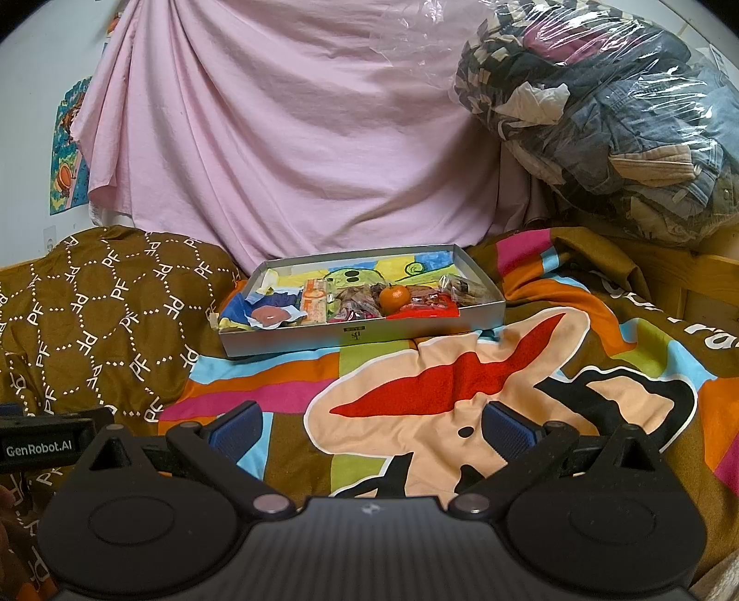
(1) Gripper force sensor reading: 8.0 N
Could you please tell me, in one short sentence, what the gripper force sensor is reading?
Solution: The gripper force sensor is reading 8.0 N.
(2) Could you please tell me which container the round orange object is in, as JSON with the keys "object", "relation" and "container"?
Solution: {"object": "round orange object", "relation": "in", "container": "shallow grey tray"}
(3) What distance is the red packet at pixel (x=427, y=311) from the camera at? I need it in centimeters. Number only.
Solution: 38.8
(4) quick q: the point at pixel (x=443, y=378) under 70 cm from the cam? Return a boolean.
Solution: true
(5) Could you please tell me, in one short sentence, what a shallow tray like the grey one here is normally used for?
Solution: It is normally used for holding or carrying small items together.
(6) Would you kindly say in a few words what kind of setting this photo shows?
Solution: Indoors, in a bedroom-like space
